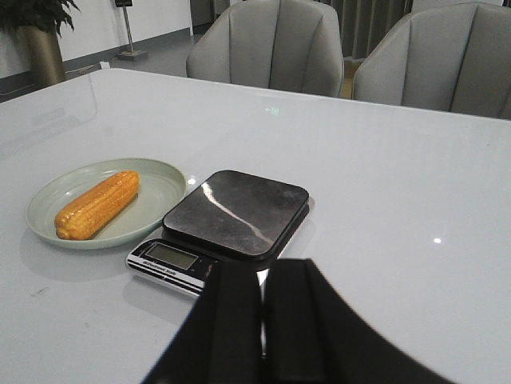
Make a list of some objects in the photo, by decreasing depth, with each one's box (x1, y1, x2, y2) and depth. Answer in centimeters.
- gray upholstered chair: [187, 0, 343, 97]; 118.7 cm
- gray upholstered chair: [353, 2, 511, 119]; 103.6 cm
- light green plate: [26, 158, 187, 250]; 55.8 cm
- yellow corn cob: [54, 170, 139, 240]; 44.9 cm
- black digital scale: [125, 170, 309, 296]; 44.5 cm

